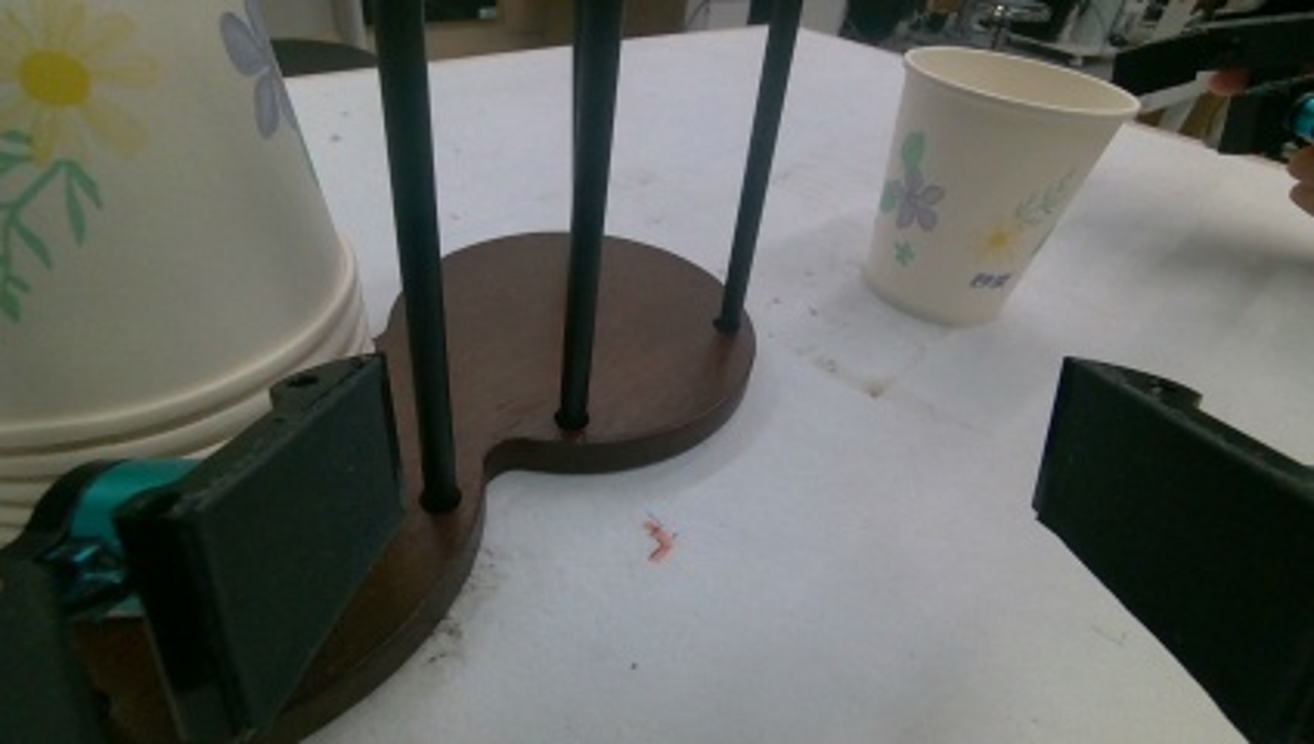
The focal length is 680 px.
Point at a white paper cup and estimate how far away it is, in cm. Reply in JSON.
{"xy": [1011, 119], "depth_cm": 19.6}
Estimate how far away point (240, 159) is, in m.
0.094
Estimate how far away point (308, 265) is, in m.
0.112
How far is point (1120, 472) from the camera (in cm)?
8.1
